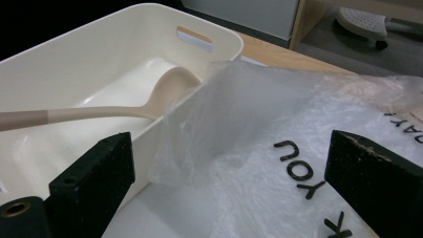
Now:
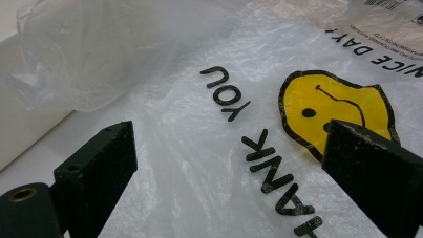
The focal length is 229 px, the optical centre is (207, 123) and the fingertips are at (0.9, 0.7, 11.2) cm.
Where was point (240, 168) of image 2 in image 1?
out of view
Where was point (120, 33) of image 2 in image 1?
[217, 112]
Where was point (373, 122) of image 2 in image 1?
out of view
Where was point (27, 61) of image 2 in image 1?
[162, 142]
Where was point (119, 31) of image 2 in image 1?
[217, 112]
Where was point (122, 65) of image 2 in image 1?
[212, 138]
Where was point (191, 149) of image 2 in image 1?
[275, 223]
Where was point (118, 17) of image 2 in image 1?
[220, 102]
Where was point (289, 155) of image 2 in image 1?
out of view
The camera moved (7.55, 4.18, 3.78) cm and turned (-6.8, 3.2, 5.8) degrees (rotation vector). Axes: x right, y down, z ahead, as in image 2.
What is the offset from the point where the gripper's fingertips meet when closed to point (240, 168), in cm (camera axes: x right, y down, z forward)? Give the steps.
Same point in image 1: out of view, so can't triangulate
Estimated depth ≈ 18.6 cm
Right of the camera = (x - centre x) · depth / focal length = (240 - 207) · 18.6 / 229 = 2.7 cm
Down from the camera = (y - centre y) · depth / focal length = (168 - 123) · 18.6 / 229 = 3.7 cm
Offset = (right, down, depth) - fingertips = (2.7, 3.7, 18.6) - (0.9, 0.7, 11.2) = (1.8, 3.0, 7.4) cm
Between the fingers? no
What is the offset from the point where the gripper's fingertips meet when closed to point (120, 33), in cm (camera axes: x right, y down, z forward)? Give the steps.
Same point in image 1: (217, 112)
Lens distortion: small
With the camera's turn undone = (217, 112) rotated by (6.8, -3.2, -5.8) degrees = (202, 84)
Parallax in x = 202 - 120 = 82 px
Pixels from centre = 202 - 207 = -5 px
Depth = (focal length · move right - pixels from centre · move ahead) / parallax = (229 · 7.55 - (-5) · 3.78) / 82 = (1728.95 - (-18.9)) / 82 = 1747.85 / 82 = 21.3 cm
Right of the camera ≈ -8.2 cm
Down from the camera ≈ -8.5 cm
Offset = (right, down, depth) - fingertips = (-8.2, -8.5, 21.3) - (0.9, 0.7, 11.2) = (-9.1, -9.2, 10.1) cm
Between the fingers? no
